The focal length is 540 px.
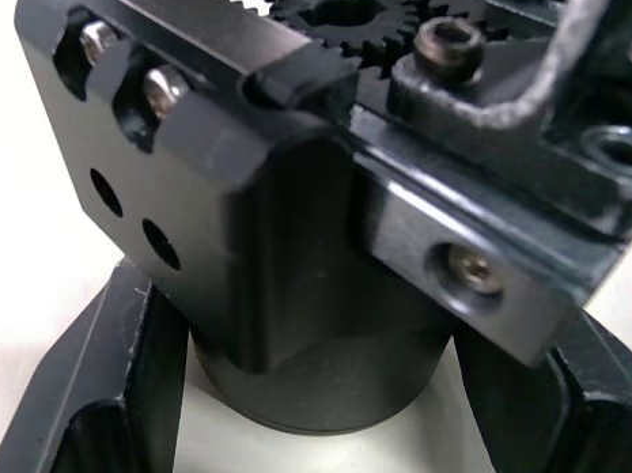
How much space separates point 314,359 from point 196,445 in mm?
31

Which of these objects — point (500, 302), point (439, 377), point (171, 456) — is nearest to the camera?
point (500, 302)

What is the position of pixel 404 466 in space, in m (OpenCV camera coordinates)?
(0.014, 0.038, 0.089)

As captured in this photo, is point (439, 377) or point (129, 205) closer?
point (129, 205)

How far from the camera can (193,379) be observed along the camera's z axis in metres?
0.093

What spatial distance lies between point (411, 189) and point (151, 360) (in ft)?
0.122

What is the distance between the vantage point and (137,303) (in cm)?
6.7

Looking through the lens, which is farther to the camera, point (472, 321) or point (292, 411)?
point (292, 411)

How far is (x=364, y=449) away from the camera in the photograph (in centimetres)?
9.0

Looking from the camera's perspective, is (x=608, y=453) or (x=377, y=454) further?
(x=377, y=454)

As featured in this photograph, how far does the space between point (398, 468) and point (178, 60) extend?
0.073 metres

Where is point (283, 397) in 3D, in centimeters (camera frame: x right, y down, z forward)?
(-0.5, 2.3, 7.8)

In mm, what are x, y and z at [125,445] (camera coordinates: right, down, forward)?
(-22, 24, 60)

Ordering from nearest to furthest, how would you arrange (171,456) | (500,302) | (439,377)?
(500,302) < (171,456) < (439,377)

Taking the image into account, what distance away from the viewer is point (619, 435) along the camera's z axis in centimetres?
6.2

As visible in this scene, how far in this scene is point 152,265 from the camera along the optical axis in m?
0.060

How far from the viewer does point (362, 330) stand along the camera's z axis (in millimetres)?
64

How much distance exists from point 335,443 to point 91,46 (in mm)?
71

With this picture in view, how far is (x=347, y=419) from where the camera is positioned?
84 millimetres

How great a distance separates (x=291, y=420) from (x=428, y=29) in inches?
2.38

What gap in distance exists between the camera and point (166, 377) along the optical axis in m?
0.070

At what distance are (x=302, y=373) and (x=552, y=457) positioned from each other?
0.106ft

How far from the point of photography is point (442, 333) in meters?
0.080
